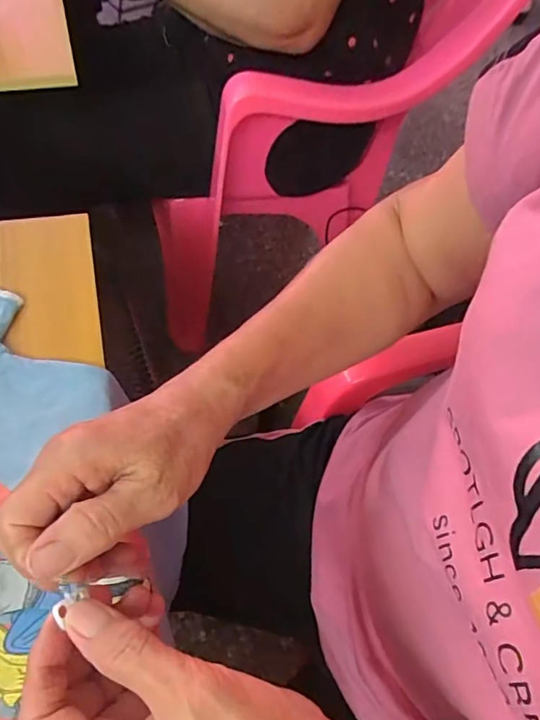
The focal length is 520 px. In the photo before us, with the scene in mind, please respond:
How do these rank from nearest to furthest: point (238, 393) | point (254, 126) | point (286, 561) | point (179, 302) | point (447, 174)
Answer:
point (238, 393) < point (447, 174) < point (286, 561) < point (254, 126) < point (179, 302)

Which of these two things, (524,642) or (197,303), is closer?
(524,642)

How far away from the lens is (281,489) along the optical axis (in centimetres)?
49.4

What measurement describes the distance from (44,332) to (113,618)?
0.407 m

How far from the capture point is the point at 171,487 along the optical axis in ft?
0.753

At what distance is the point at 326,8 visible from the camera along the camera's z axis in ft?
2.234

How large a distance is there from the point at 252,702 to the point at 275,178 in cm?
76.2

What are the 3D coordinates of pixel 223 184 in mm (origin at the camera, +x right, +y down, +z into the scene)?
(-71, -240, 782)

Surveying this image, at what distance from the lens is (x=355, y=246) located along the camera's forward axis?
0.361 m

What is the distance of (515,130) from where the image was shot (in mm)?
283

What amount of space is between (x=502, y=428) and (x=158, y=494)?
0.142 meters

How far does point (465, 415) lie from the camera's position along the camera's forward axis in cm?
23.8

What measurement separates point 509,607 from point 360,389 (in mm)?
288

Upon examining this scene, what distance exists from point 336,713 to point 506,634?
30.5 centimetres

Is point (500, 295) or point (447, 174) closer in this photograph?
point (500, 295)

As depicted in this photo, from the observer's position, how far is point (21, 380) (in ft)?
1.175

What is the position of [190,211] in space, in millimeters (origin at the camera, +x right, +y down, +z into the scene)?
(-129, -225, 856)

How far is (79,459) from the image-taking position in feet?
0.711

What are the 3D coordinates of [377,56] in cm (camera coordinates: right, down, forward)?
(13.0, -37.8, 76.3)

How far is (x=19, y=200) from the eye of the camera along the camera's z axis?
2.976ft

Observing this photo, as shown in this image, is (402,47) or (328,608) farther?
(402,47)

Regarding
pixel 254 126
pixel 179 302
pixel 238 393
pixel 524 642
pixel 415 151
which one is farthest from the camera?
pixel 415 151

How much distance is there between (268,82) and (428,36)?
10.66 inches
